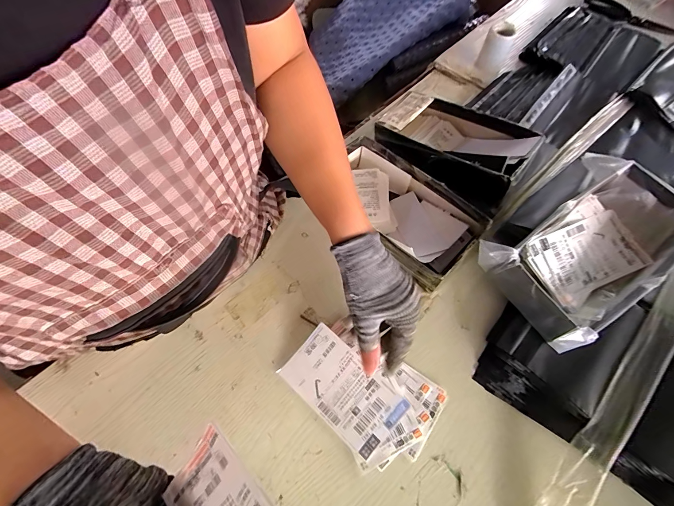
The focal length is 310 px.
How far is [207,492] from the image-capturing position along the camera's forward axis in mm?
205

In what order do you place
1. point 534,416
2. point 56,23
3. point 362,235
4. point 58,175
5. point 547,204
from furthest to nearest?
point 547,204, point 534,416, point 362,235, point 58,175, point 56,23

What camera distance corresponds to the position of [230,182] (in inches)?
10.05

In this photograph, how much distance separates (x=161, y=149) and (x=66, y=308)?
0.125 m

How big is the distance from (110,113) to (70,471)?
23.6 centimetres

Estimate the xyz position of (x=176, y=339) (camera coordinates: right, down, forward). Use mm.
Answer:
(-192, 103, 374)

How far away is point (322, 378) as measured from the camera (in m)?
0.349

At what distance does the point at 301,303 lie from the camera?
0.396 metres

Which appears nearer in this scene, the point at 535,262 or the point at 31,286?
the point at 31,286

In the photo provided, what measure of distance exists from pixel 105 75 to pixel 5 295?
134 millimetres

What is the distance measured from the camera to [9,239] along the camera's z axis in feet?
0.522

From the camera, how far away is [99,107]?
0.522 ft

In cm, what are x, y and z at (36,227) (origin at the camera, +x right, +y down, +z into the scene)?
(-16.1, -1.3, 16.7)

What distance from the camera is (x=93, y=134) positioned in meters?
0.165

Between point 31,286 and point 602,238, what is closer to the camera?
point 31,286

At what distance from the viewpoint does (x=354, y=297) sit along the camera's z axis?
0.285 meters

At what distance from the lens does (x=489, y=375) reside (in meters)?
0.352

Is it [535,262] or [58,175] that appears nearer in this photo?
[58,175]

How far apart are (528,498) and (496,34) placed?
660 millimetres

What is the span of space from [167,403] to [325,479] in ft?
0.616

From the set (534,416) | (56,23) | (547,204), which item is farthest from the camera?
(547,204)

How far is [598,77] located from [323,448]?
73.8 cm

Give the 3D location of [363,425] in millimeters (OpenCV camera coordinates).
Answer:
(28, 181, 328)
